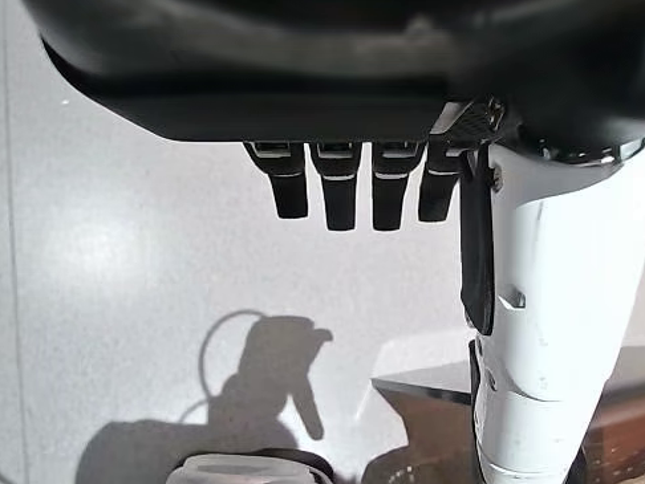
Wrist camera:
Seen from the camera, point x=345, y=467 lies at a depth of 495 mm.
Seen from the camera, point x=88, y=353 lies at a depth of 515 mm.
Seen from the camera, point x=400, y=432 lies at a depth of 516 mm.
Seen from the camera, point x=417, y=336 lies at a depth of 566 mm.
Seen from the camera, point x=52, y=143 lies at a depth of 611 mm.
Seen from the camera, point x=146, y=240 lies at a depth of 576 mm.
